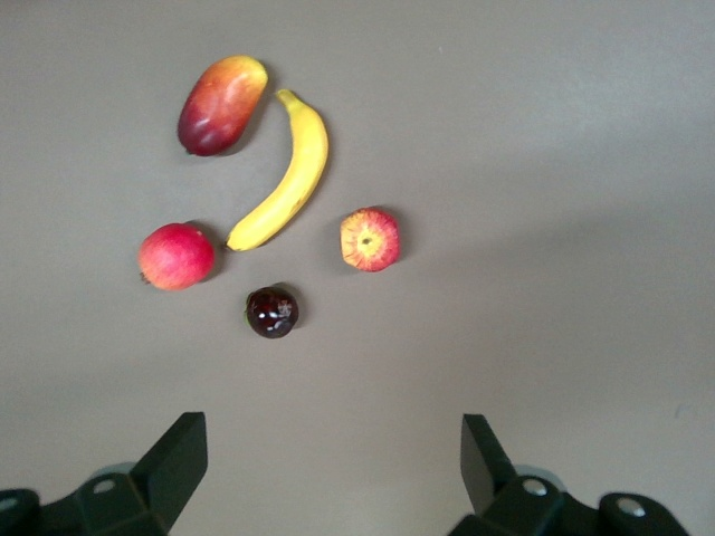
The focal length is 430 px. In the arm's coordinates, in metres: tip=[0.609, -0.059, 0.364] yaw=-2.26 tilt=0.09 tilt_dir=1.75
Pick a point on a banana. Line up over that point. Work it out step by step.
Banana: pixel (279, 207)
Going straight down, the gripper lands at: (370, 275)
Error right in the image ~ -0.098 m
Error up in the image ~ 0.085 m
Image right, in the arm's axes = (cos(yaw), sin(yaw)) = (cos(-2.26), sin(-2.26)) = (-0.636, -0.772)
Image up, in the arm's axes = (-sin(yaw), cos(yaw)) = (0.772, -0.636)
Move = error right * image right + error up * image up = -0.098 * (-0.636, -0.772) + 0.085 * (0.772, -0.636) = (0.128, 0.022) m
Target = tip + move = (0.609, -0.059) + (0.128, 0.022) = (0.737, -0.037) m
Distance to move = sqrt(0.128**2 + 0.022**2) = 0.130 m
Lined up before moving (within 0.02 m)? 0.130 >= 0.02, so no
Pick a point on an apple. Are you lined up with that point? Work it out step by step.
Apple: pixel (369, 231)
Going straight down, the gripper lands at: (370, 275)
Error right in the image ~ 0.002 m
Error up in the image ~ 0.057 m
Image right, in the arm's axes = (cos(yaw), sin(yaw)) = (cos(-2.26), sin(-2.26)) = (-0.636, -0.772)
Image up, in the arm's axes = (-sin(yaw), cos(yaw)) = (0.772, -0.636)
Move = error right * image right + error up * image up = 0.002 * (-0.636, -0.772) + 0.057 * (0.772, -0.636) = (0.043, -0.038) m
Target = tip + move = (0.609, -0.059) + (0.043, -0.038) = (0.652, -0.097) m
Distance to move = sqrt(0.043**2 + (-0.038)**2) = 0.057 m
Lined up (within 0.02 m)? 0.057 >= 0.02, so no
